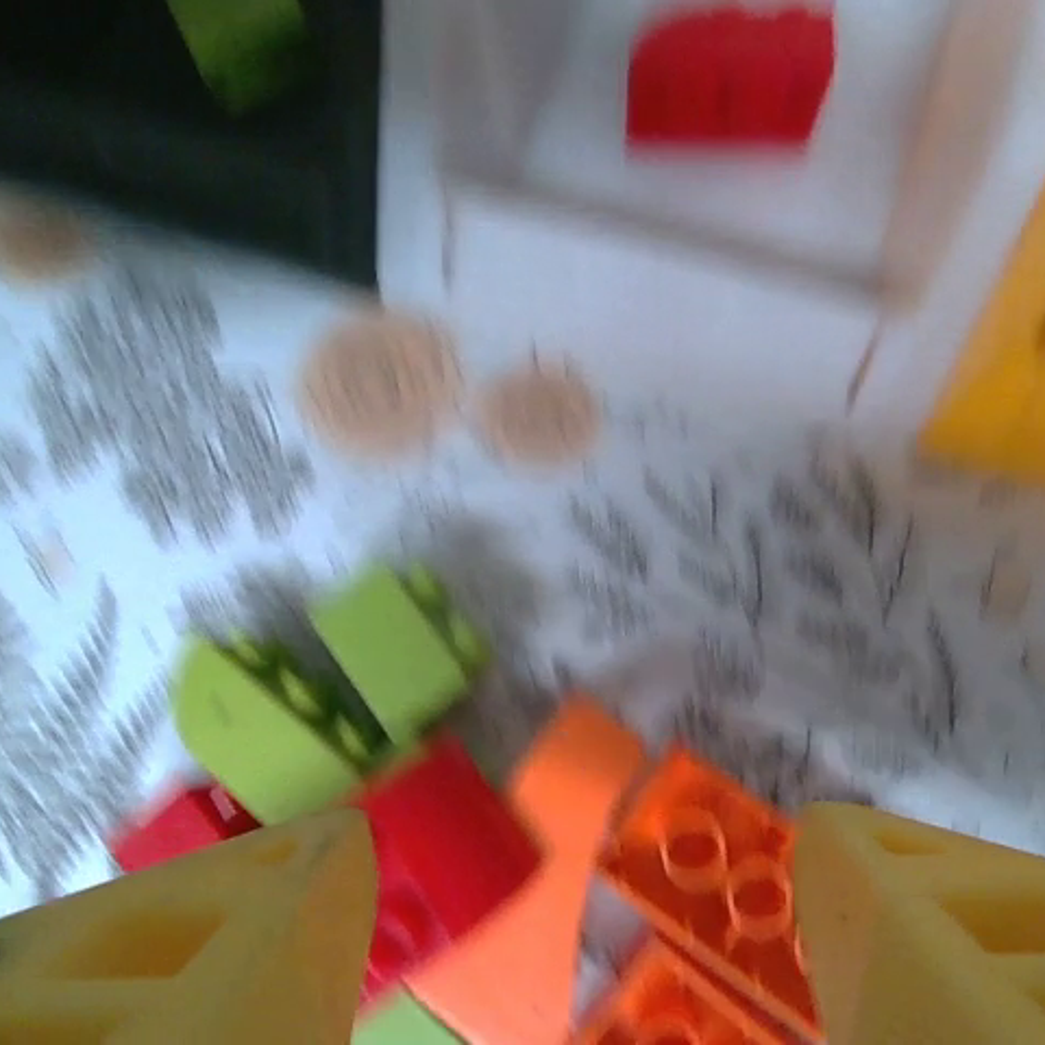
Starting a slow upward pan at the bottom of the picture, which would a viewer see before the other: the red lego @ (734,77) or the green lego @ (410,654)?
the green lego
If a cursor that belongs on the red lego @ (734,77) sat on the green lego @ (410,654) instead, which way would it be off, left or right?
left
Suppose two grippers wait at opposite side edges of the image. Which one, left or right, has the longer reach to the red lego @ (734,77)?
left
